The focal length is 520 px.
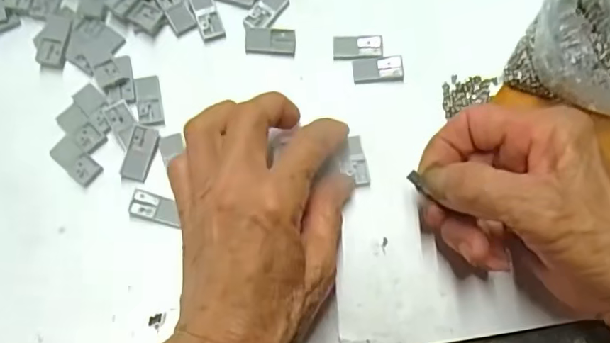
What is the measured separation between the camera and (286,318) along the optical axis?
0.673 ft

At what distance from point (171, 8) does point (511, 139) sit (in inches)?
7.63

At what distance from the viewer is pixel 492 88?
0.29m

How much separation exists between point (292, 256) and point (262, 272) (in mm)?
14

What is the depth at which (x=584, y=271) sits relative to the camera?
0.20 m

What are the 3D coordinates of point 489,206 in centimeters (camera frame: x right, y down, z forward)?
(7.3, 1.4, 20.7)

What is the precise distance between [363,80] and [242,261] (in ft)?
0.45

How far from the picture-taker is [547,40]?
27.7 centimetres

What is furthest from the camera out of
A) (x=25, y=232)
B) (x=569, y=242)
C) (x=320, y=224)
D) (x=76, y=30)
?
(x=76, y=30)

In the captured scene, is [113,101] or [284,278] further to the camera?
[113,101]

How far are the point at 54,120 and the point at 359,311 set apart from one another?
0.19 meters

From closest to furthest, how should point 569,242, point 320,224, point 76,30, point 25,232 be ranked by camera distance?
point 569,242 < point 320,224 < point 25,232 < point 76,30

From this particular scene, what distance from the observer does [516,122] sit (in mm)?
222

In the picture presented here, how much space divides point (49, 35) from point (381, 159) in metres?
0.19

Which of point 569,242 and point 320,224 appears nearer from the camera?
point 569,242

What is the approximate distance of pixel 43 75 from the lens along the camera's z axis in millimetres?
287

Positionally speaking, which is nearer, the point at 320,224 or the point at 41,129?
the point at 320,224

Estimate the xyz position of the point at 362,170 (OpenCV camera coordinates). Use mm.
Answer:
(30, -1, 272)

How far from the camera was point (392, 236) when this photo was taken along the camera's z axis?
0.26 meters

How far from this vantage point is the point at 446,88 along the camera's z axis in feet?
0.95

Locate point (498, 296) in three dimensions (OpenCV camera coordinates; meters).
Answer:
(0.093, 0.060, 0.253)

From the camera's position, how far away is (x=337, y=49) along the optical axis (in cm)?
29.5

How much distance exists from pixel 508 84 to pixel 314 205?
0.453 ft
